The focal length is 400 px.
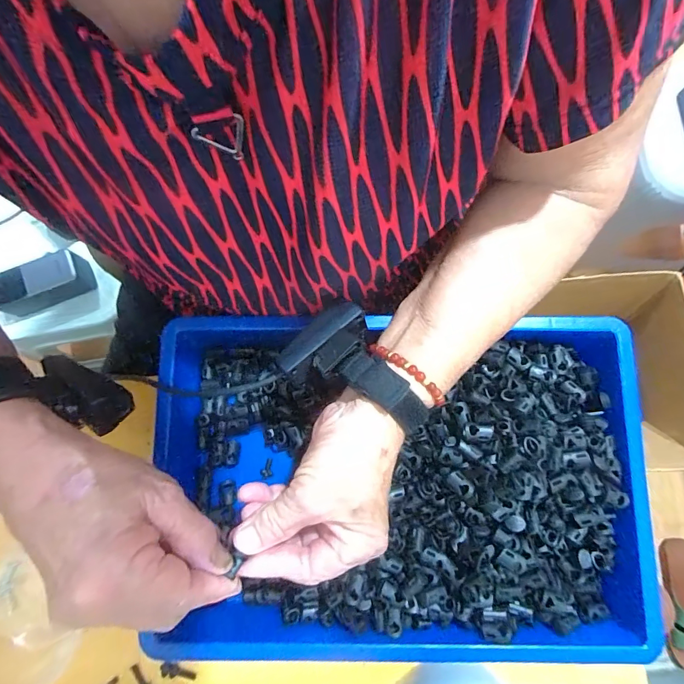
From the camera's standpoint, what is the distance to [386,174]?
0.207m

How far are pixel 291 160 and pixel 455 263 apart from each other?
12.5 centimetres

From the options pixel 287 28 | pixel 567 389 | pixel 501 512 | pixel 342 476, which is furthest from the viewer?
pixel 567 389

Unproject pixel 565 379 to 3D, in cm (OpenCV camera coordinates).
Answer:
(18.3, 3.1, 32.0)

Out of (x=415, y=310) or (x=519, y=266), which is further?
(x=415, y=310)

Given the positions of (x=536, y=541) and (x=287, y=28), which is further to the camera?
(x=536, y=541)

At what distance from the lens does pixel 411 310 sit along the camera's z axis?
28.4 centimetres

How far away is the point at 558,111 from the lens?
0.644ft

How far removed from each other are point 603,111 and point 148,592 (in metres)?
0.321

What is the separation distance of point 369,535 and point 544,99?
25.4 centimetres

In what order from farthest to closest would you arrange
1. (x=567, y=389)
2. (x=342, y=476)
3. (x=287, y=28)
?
(x=567, y=389)
(x=342, y=476)
(x=287, y=28)

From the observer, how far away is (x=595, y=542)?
11.09 inches

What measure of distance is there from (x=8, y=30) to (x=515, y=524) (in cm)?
36.4

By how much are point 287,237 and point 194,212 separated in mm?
55

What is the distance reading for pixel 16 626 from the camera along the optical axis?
1.080ft

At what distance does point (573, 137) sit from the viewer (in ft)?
0.663

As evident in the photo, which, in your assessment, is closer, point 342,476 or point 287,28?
point 287,28

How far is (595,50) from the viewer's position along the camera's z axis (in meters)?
0.173

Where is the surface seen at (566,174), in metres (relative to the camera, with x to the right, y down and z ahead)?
(0.135, -0.099, 0.239)

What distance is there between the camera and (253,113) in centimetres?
18.2

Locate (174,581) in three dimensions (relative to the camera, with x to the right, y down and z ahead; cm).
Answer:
(-8.7, 12.5, 20.4)

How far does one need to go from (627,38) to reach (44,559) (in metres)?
0.352

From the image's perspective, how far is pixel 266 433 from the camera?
35.3cm
